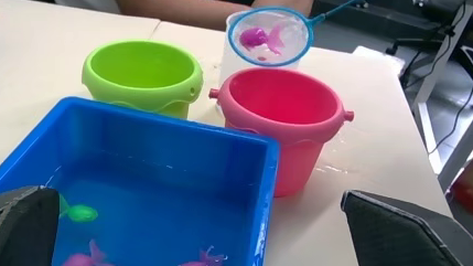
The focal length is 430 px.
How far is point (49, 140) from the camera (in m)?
0.351
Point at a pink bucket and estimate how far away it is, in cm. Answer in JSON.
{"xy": [285, 105], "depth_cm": 44.8}
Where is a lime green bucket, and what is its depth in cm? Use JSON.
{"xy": [146, 75], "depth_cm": 47.9}
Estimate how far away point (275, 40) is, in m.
0.457
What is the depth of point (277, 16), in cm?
45.3
